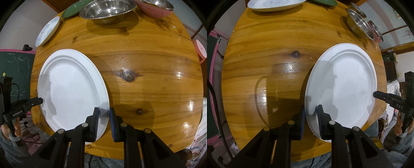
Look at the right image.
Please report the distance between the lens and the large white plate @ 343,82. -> 0.152 m.
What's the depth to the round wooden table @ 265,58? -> 0.120 m.
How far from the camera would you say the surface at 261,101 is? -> 0.117 m.
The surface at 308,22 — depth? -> 0.150 m.
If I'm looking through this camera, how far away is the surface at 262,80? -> 0.119 m.
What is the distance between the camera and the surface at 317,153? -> 0.150 m.
